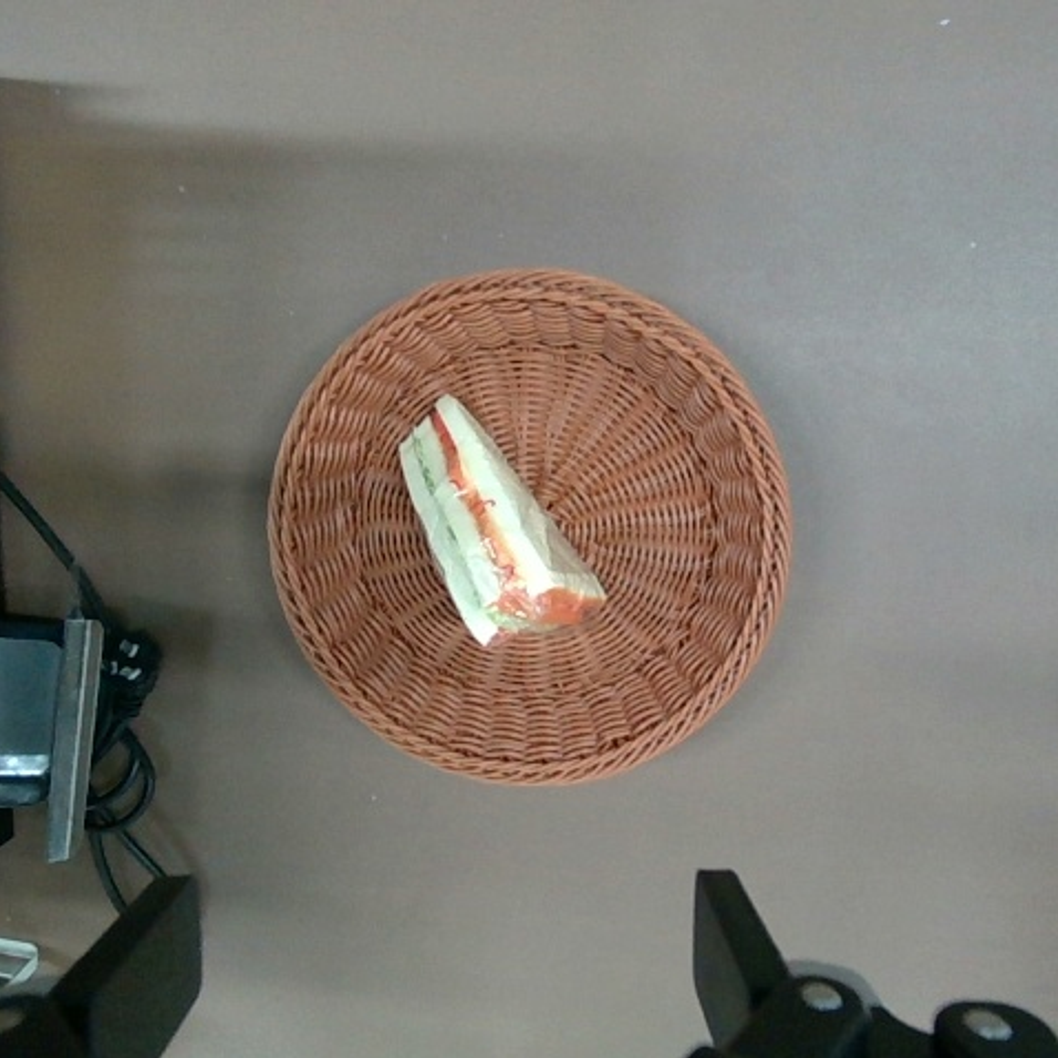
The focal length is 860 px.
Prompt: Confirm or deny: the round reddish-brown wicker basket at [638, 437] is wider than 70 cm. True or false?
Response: False

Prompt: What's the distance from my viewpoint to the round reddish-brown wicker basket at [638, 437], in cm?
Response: 50.8 cm, roughly.

